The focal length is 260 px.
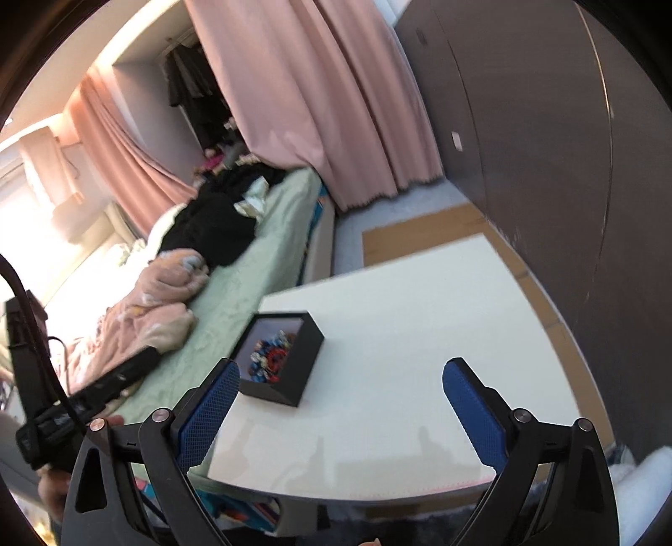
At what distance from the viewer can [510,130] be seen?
578mm

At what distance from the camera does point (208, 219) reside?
2.678 feet

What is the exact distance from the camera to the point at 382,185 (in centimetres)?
156.4

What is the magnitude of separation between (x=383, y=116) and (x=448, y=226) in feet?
2.551

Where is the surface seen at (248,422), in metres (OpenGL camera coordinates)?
(-0.123, -0.180, -0.300)

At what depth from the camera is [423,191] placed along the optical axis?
1.586 meters

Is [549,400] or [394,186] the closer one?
[549,400]

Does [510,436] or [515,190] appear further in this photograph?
[515,190]

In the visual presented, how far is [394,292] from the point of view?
15.12 inches

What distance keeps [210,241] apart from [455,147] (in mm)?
1291

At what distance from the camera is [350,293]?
0.422m

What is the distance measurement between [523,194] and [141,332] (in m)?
1.213

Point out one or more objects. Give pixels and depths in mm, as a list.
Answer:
- jewelry (269, 357): 326 mm

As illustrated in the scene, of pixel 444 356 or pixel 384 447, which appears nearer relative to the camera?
pixel 384 447

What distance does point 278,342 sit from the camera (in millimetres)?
352

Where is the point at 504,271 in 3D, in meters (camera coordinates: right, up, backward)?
(0.233, 0.024, -0.315)

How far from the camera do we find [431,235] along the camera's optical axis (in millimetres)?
1205

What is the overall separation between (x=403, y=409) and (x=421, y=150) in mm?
1606
